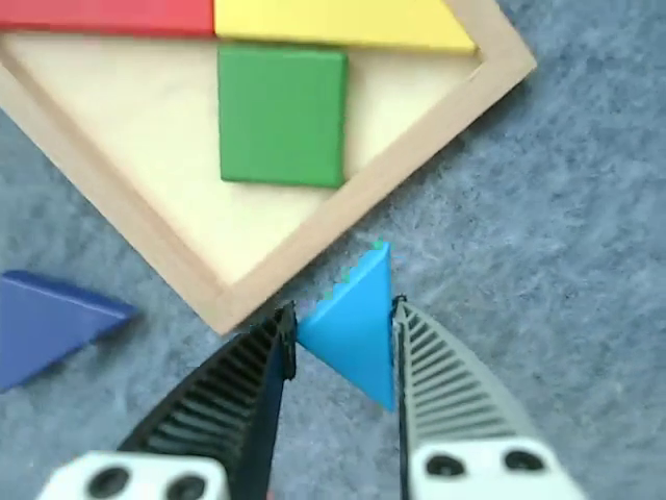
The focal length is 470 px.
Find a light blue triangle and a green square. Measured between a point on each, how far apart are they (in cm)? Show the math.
Light blue triangle: pixel (354, 335), depth ≈ 11.8 cm
Green square: pixel (281, 115), depth ≈ 13.2 cm
Difference in the image plane ≈ 6.2 cm
Depth difference = 13.2 − 11.8 = 1.4 cm
Total distance = √(difference in the image plane² + depth difference²) = √(6.2² + 1.4²) = 6.4 cm
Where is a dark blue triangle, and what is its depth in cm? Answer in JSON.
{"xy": [42, 323], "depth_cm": 16.0}
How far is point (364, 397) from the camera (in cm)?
16.1
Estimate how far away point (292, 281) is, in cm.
15.4
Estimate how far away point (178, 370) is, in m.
0.168
